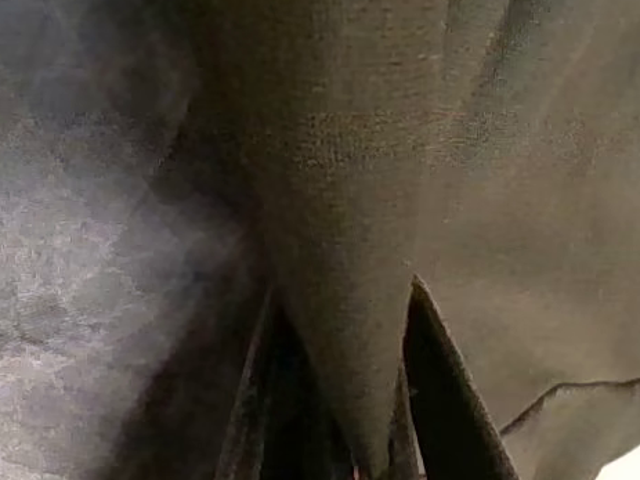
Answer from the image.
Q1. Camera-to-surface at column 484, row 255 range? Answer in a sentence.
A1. The distance from the camera to the surface at column 484, row 255 is 16.2 centimeters.

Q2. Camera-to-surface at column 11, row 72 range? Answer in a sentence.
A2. The distance from the camera to the surface at column 11, row 72 is 8.6 centimeters.

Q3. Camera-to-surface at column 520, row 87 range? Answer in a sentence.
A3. The distance from the camera to the surface at column 520, row 87 is 13.5 centimeters.

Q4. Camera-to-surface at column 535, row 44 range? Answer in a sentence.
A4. The distance from the camera to the surface at column 535, row 44 is 13.2 centimeters.

